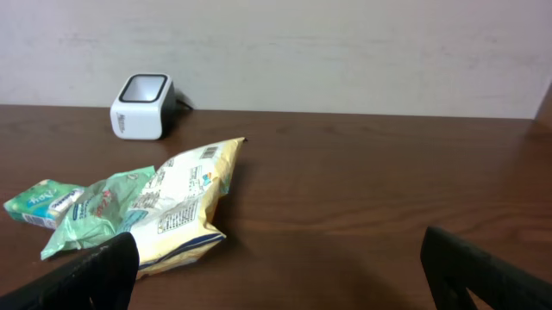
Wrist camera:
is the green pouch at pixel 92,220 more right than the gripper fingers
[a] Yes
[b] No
b
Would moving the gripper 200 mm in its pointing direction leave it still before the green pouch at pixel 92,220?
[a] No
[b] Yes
a
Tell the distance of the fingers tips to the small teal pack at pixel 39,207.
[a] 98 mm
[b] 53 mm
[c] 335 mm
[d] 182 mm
c
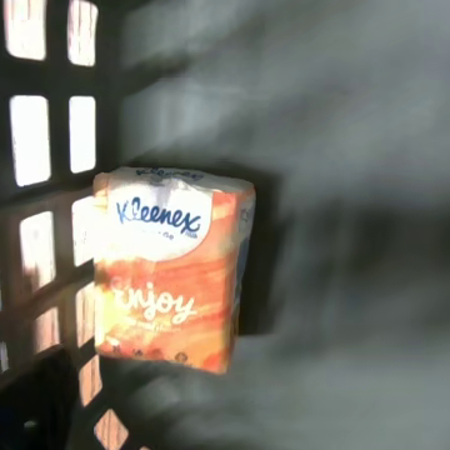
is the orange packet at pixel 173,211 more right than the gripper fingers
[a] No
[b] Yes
a
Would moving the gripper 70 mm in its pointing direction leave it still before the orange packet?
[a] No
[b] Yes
a
